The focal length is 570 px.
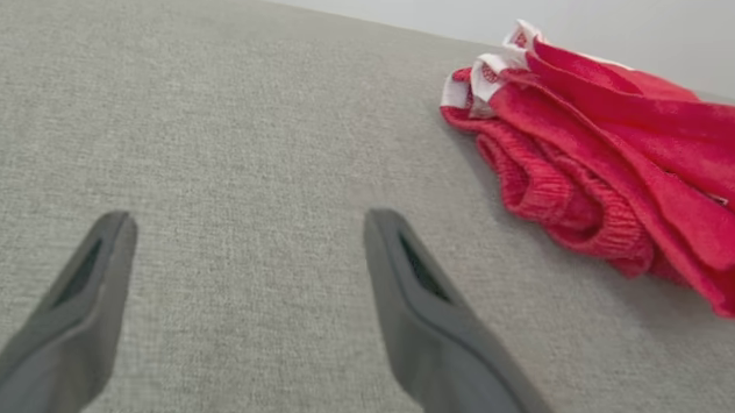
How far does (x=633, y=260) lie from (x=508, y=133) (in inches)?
2.82

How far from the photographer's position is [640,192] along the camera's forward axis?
10.04 inches

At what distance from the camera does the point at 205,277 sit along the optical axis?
0.625 feet

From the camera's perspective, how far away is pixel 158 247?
0.626 feet

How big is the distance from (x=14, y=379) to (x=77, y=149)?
6.55 inches

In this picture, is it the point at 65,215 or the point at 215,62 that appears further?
the point at 215,62

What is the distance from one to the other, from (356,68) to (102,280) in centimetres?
28.0

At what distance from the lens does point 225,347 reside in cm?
17.7

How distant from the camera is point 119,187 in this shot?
20.2cm

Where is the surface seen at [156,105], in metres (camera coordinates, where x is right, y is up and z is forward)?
(-0.094, 0.045, 0.245)

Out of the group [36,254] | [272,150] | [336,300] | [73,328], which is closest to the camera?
[73,328]

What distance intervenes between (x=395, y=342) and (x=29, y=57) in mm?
241

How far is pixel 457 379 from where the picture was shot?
77 mm

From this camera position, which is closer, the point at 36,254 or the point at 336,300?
the point at 36,254

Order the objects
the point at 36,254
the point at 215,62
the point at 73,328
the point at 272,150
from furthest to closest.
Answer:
1. the point at 215,62
2. the point at 272,150
3. the point at 36,254
4. the point at 73,328

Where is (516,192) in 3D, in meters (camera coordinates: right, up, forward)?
(0.062, 0.007, 0.270)

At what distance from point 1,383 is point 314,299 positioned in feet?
0.467

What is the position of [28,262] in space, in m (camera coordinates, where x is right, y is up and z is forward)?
(-0.107, -0.019, 0.168)

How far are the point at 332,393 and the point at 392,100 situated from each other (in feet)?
0.598

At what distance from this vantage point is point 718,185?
269mm

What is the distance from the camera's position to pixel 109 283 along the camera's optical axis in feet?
0.271

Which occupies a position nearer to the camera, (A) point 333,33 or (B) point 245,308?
(B) point 245,308

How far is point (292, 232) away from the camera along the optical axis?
0.722 ft
